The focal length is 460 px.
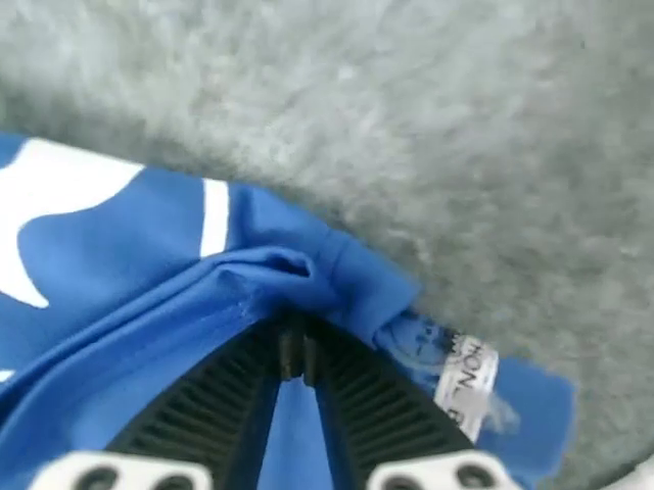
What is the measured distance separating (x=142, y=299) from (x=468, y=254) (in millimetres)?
80

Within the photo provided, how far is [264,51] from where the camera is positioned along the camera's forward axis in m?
0.095

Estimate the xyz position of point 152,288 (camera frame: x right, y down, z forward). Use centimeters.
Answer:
(-4.5, 1.0, 11.2)

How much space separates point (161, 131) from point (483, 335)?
0.304 feet

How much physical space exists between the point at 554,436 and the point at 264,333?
0.081m

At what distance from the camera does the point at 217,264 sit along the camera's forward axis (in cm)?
10.9

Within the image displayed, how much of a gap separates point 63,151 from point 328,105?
0.059m

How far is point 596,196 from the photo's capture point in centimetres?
10.7

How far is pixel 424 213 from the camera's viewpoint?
0.357ft

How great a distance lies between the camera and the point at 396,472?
0.074 metres

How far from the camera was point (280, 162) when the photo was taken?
10.4cm

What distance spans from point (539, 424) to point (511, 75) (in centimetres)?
8.7

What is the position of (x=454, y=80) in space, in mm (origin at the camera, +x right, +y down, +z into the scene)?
(25, -35, 97)

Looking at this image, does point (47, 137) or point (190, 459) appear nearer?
point (190, 459)

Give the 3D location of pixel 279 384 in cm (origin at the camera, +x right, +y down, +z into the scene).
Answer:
(-1.4, 3.4, 11.4)

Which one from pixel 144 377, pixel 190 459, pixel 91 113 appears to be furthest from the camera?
pixel 144 377

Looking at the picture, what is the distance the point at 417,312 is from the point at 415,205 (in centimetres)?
2.8

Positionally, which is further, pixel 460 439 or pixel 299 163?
pixel 299 163

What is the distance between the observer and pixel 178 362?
0.122 m

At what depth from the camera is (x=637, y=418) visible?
13.3 centimetres

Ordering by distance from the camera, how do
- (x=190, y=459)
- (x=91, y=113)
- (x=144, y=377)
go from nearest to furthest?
1. (x=190, y=459)
2. (x=91, y=113)
3. (x=144, y=377)

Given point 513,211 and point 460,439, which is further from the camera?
point 513,211

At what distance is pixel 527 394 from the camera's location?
0.119 metres
